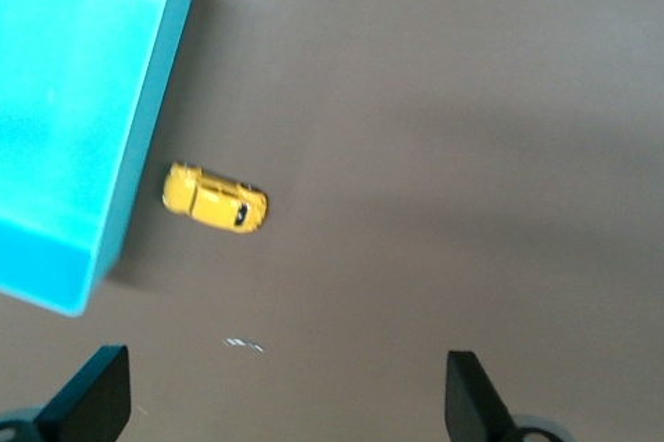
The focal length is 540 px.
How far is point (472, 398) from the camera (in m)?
0.123
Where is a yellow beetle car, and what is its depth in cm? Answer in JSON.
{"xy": [227, 205], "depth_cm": 53.6}
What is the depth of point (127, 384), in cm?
15.0
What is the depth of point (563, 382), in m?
0.611
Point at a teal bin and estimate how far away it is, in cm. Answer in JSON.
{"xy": [27, 38], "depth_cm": 53.3}
